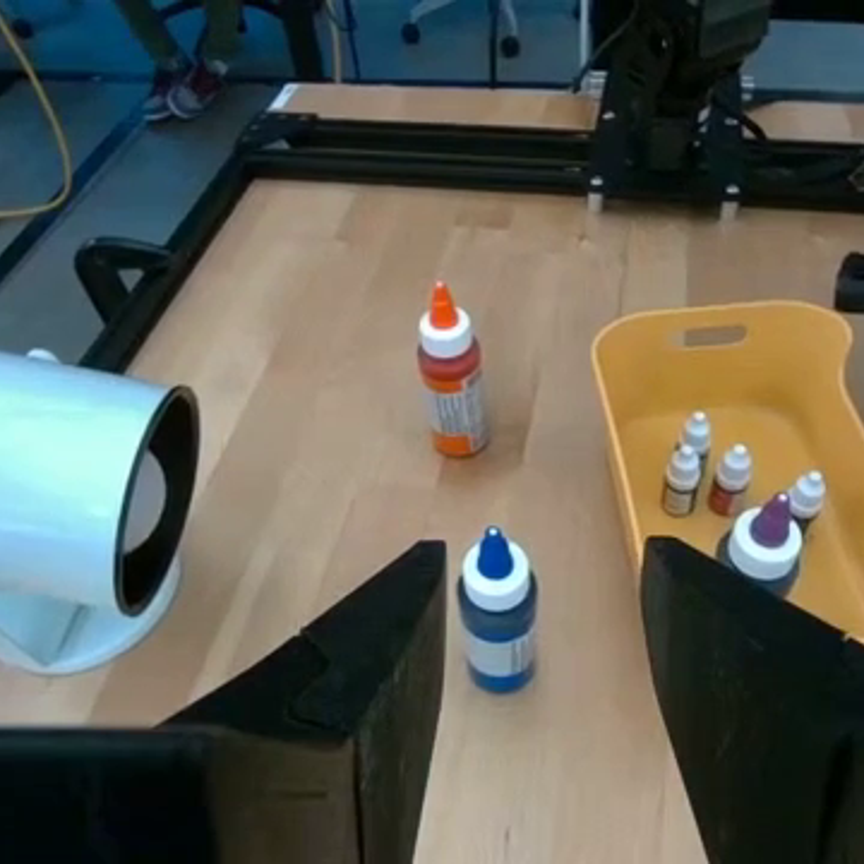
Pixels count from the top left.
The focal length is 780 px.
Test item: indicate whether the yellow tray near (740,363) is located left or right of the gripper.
right
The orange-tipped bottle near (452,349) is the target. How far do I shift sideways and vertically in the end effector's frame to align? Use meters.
left by 0.028 meters, down by 0.041 meters
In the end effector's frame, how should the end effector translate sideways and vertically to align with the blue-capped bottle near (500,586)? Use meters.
left by 0.004 meters, down by 0.107 meters
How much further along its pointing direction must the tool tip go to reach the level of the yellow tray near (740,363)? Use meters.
0.351 meters
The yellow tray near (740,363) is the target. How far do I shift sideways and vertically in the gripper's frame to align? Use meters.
right by 0.141 meters, down by 0.059 meters
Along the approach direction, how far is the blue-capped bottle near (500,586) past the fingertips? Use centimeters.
17.8 centimeters
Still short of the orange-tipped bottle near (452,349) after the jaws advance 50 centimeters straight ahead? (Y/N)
N
